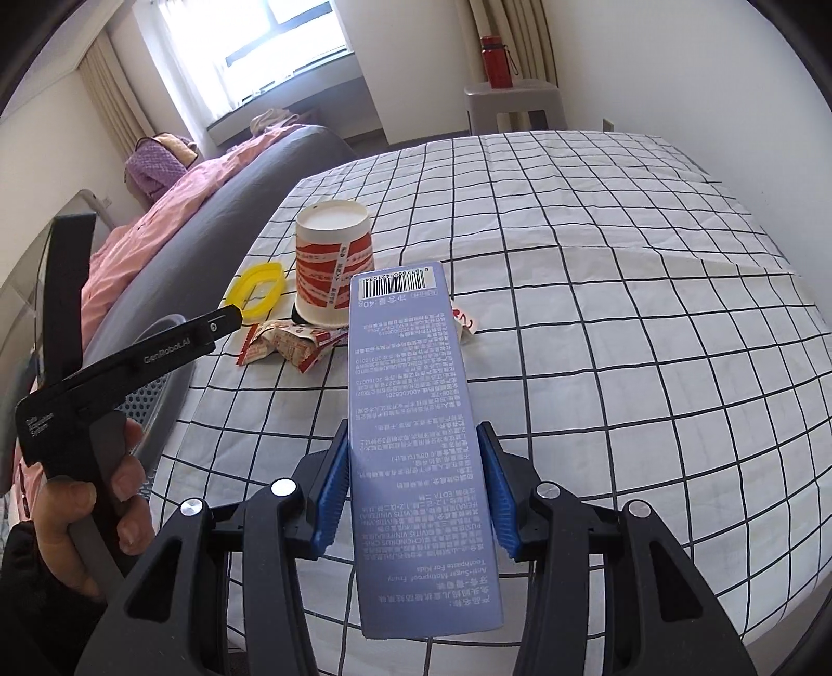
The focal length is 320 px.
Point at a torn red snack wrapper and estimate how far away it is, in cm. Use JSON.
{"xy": [301, 346], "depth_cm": 22.1}
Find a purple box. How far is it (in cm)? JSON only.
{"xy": [426, 562], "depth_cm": 7.7}
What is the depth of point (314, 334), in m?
0.22
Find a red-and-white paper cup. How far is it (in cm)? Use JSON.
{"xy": [333, 240], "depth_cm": 19.5}
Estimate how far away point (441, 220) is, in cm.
31.4
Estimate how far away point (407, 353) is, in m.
0.12
